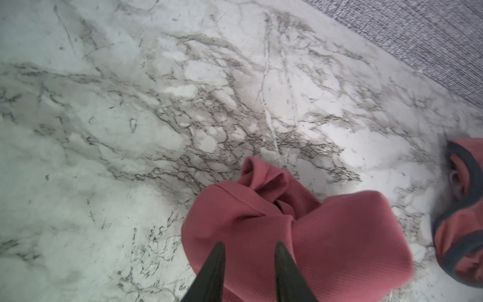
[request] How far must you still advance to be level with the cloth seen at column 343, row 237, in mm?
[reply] 21 mm.
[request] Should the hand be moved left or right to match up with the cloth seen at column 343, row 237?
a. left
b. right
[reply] b
